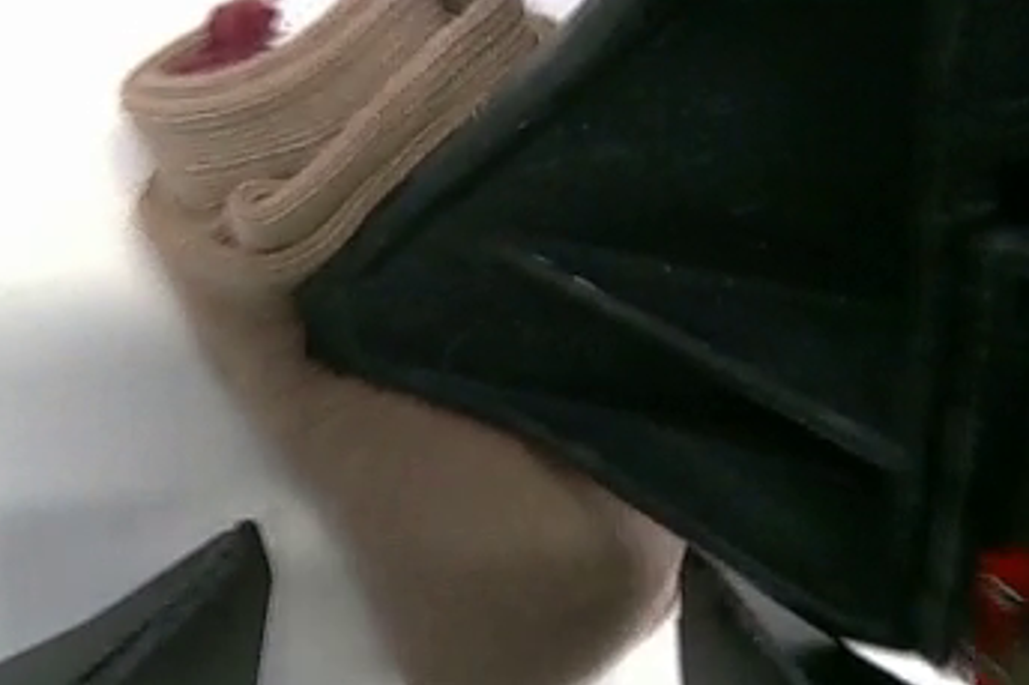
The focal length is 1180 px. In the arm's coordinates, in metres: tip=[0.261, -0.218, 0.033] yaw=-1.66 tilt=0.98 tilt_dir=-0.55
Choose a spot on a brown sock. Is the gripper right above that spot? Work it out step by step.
Brown sock: pixel (510, 578)
Going straight down, the gripper lands at: (469, 562)
Gap right in the picture ~ 0.005 m
Gap up in the picture ~ -0.003 m
Picture right, in the arm's axes = (cos(yaw), sin(yaw)) = (cos(-1.66), sin(-1.66)) = (-0.089, -0.996)
Picture up, in the arm's axes = (-sin(yaw), cos(yaw)) = (0.996, -0.089)
Move = gap right * picture right + gap up * picture up = 0.005 * (-0.089, -0.996) + (-0.003) * (0.996, -0.089) = (-0.003, -0.005) m
Target = tip + move = (0.261, -0.218) + (-0.003, -0.005) = (0.258, -0.223) m
Length of the move = sqrt((-0.003)**2 + (-0.005)**2) = 0.006 m
Lined up (within 0.02 m)? 0.006 < 0.02, so yes
